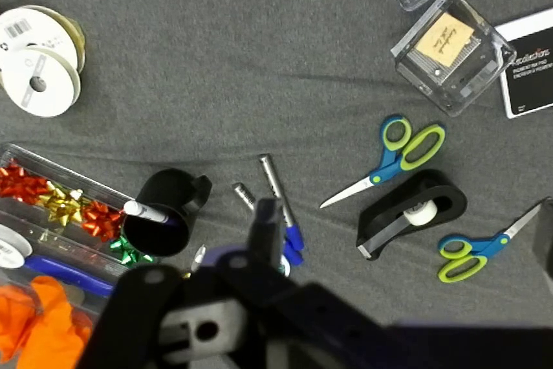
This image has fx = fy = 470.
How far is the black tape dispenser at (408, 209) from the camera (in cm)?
65.8
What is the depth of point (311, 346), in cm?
8.4
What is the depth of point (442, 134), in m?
0.646
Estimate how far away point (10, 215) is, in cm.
66.7
